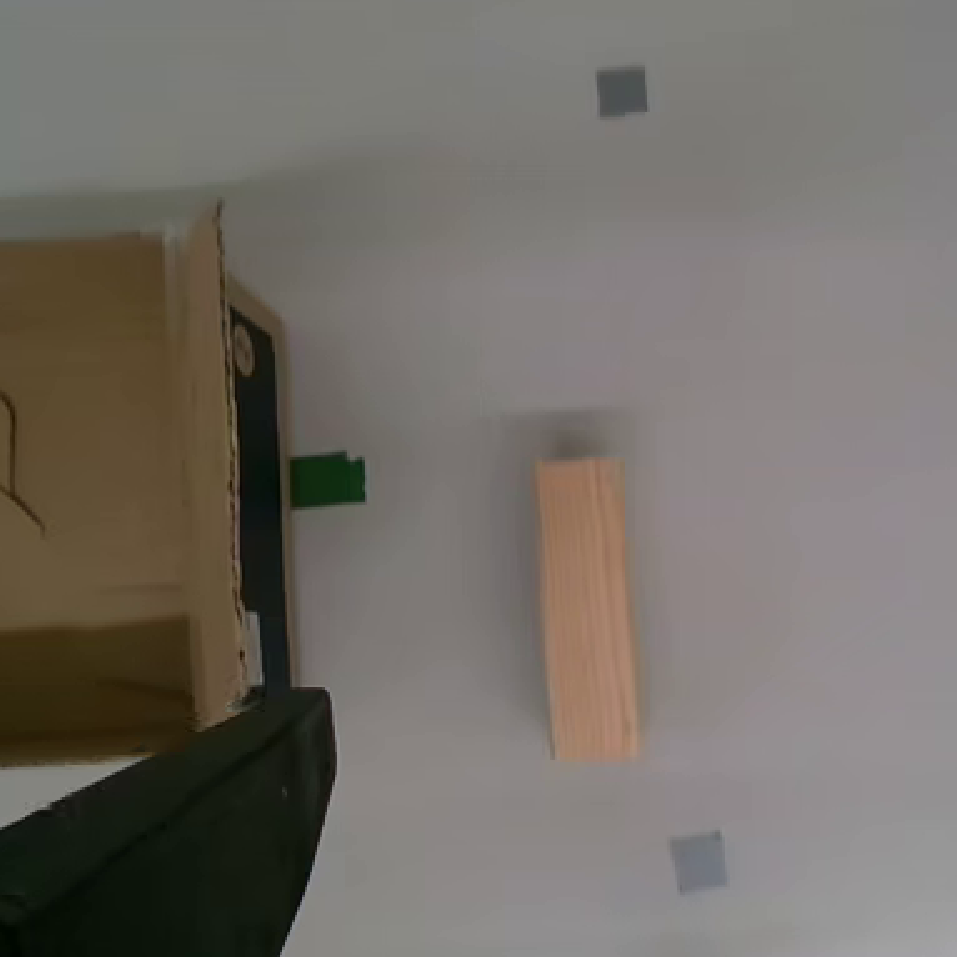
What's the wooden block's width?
3.5 cm.
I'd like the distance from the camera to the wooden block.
40.2 cm.
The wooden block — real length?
12.4 cm.
